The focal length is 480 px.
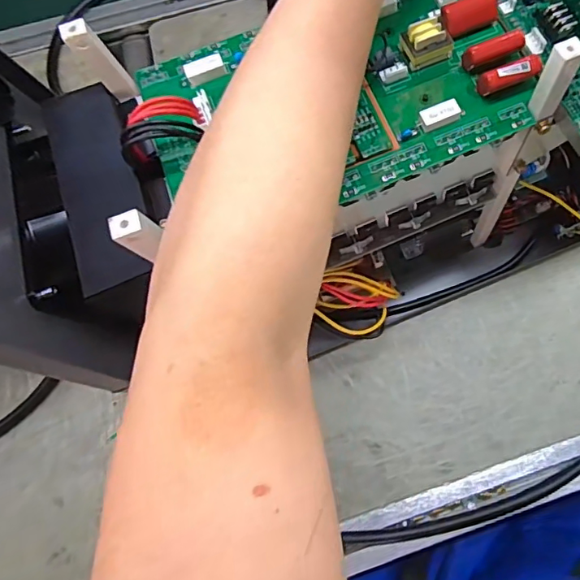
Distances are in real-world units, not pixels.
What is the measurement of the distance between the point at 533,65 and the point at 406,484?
0.37 metres

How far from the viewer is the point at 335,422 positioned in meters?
0.48

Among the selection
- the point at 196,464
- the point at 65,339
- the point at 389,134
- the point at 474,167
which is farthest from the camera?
the point at 474,167

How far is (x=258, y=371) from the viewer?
0.17m

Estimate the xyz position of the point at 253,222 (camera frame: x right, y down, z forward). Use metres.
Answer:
(-0.011, -0.024, 0.163)

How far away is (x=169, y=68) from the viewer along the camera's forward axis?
0.30 metres

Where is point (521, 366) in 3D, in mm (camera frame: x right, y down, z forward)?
(222, 71, 445)

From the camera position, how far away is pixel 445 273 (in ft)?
1.58

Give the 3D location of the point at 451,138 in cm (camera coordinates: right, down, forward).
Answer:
(9.0, -8.5, 24.8)

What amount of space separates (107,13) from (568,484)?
738mm

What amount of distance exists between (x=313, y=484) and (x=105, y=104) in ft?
0.79

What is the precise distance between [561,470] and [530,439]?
0.04 metres

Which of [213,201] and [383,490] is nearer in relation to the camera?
[213,201]

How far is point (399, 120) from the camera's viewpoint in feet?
0.84

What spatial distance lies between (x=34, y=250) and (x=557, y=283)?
0.43 m

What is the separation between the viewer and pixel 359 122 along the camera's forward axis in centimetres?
25.5

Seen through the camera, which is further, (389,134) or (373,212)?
(373,212)

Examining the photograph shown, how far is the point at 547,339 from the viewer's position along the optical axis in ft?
1.46

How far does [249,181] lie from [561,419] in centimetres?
40.5

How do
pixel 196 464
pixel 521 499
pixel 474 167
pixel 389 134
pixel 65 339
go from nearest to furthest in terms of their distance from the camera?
1. pixel 196 464
2. pixel 389 134
3. pixel 65 339
4. pixel 474 167
5. pixel 521 499

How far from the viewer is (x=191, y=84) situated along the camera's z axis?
0.940 feet

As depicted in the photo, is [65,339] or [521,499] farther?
[521,499]

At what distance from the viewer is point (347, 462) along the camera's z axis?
1.553 ft
